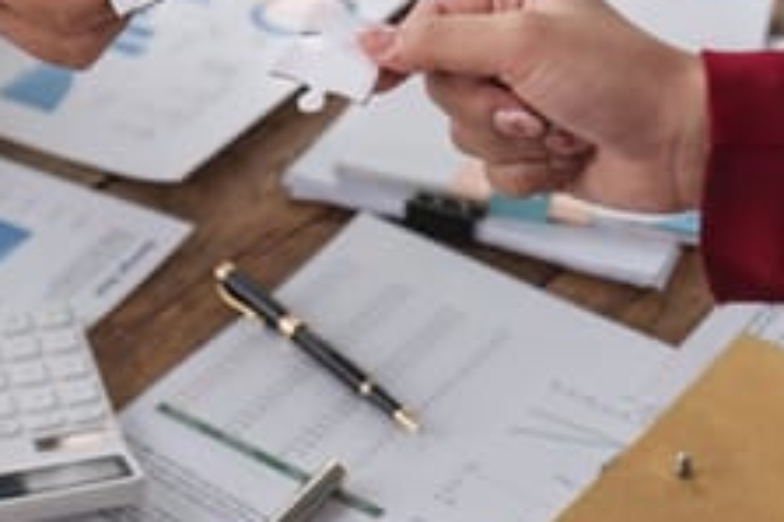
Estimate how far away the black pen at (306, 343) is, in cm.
116.7
